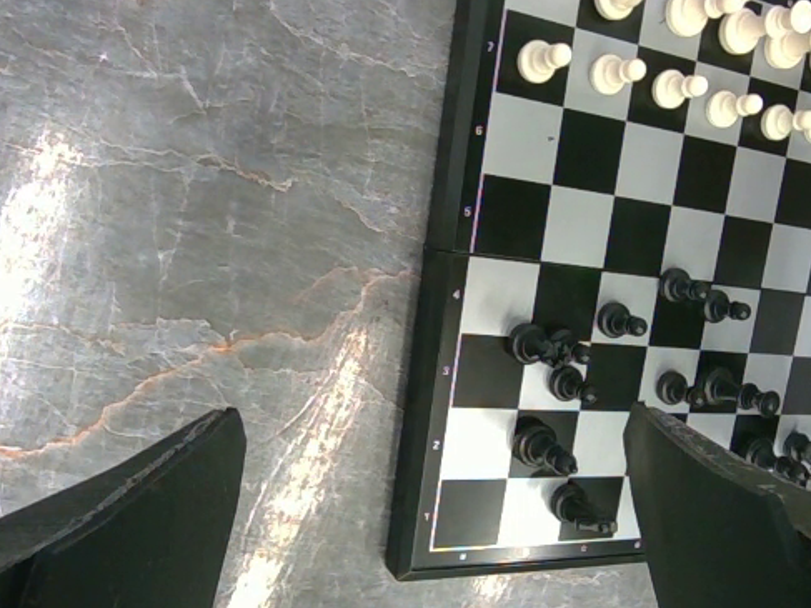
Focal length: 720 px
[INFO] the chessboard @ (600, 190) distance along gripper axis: 16.3 centimetres
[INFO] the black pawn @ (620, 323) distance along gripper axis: 12.8 centimetres
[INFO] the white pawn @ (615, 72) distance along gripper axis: 19.1 centimetres
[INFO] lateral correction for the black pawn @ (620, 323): Right by 8.2 centimetres
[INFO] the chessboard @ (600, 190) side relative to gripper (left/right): Right
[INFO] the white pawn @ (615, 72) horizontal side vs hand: Right
